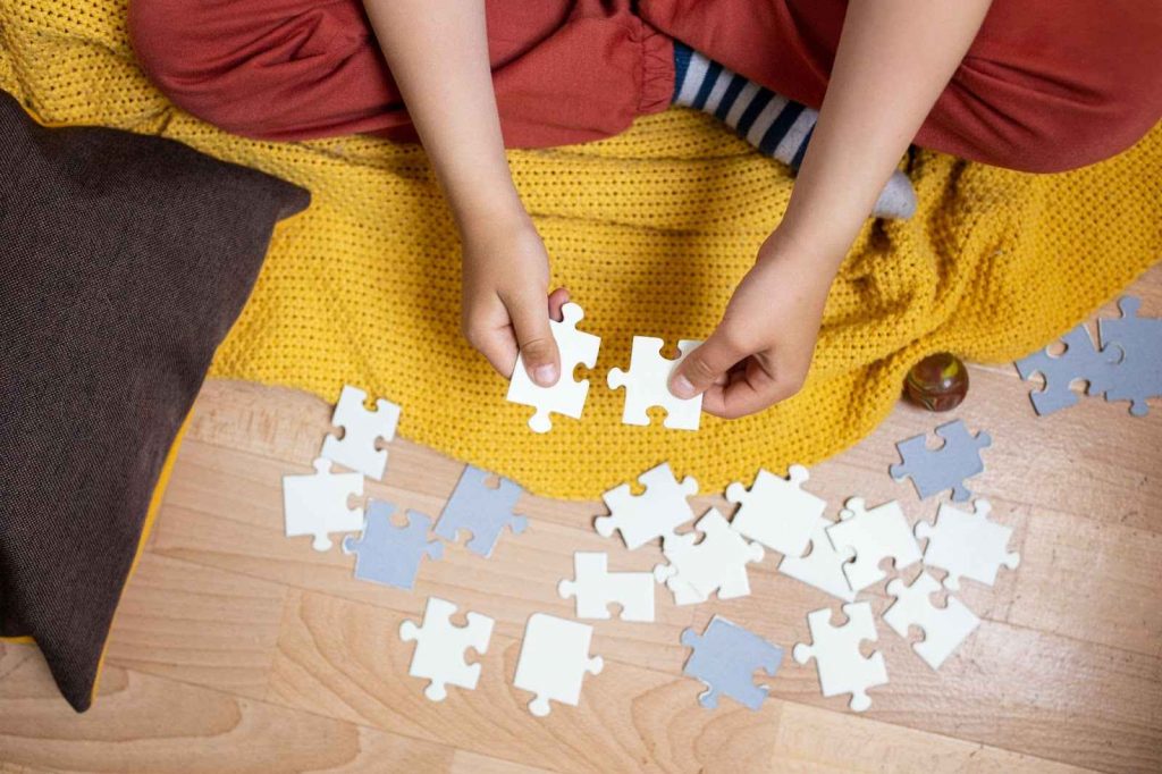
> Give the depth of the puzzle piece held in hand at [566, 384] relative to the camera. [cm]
approximately 74.3 centimetres
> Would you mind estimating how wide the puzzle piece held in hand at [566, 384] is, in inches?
approximately 1.4 inches
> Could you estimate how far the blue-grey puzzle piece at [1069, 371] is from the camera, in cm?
approximately 85.0 centimetres
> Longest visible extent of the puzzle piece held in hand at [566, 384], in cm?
approximately 6.1 centimetres
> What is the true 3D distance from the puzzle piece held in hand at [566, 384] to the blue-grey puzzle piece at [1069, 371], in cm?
approximately 28.9 centimetres
